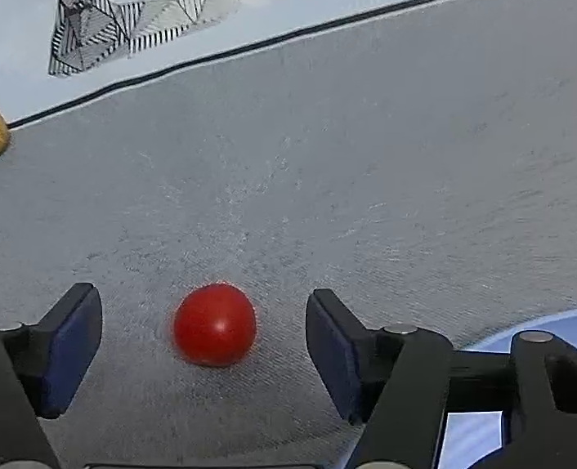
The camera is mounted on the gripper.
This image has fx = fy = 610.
the point at <400, 399> distance from viewpoint - 0.08m
distance from camera to the point at <50, 125> - 0.32m
farther one between the point at <432, 50> and the point at <463, 276> - the point at <432, 50>
estimated 3D distance, the point at <463, 276> to the point at <432, 50> - 0.13m
the point at <472, 331> depth (from camera) - 0.22m
estimated depth of the point at <108, 325> - 0.25m
the point at <534, 16> distance from viewpoint - 0.30m
